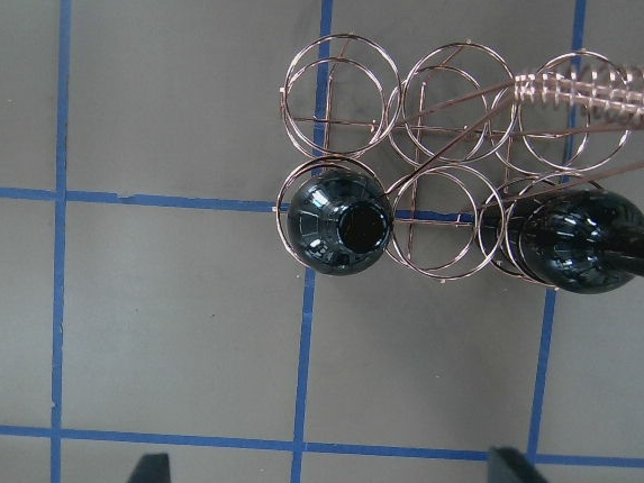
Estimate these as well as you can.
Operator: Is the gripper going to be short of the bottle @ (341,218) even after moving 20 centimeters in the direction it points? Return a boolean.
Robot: false
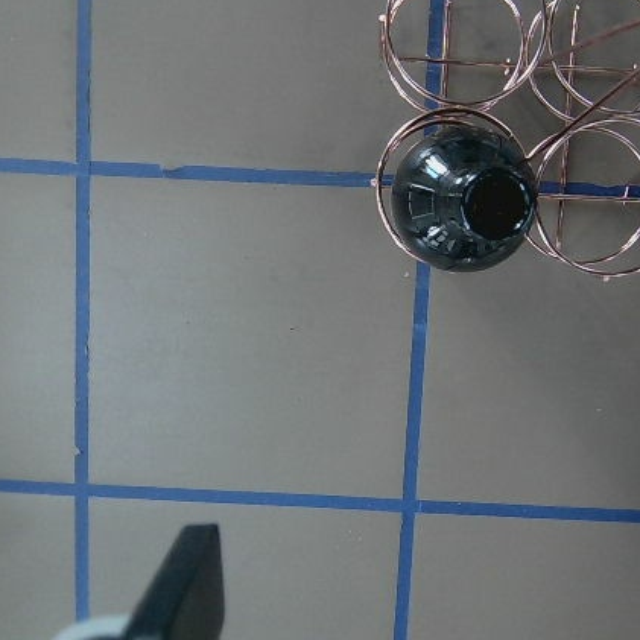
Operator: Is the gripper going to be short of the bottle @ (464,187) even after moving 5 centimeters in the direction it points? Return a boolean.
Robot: true
